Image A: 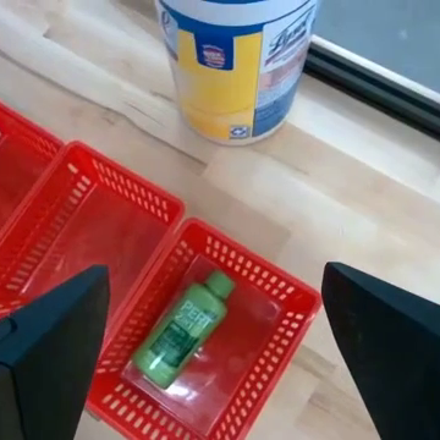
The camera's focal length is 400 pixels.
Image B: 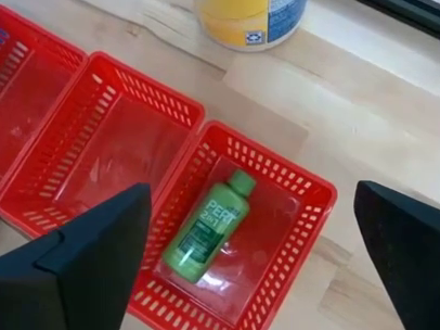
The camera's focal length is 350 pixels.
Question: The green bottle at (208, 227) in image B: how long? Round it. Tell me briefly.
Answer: I'd guess 10 centimeters.

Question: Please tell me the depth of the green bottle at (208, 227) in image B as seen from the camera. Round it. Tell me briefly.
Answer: Its depth is about 29 centimeters.

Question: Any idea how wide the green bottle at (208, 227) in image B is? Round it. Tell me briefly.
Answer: I'd estimate 4 centimeters.

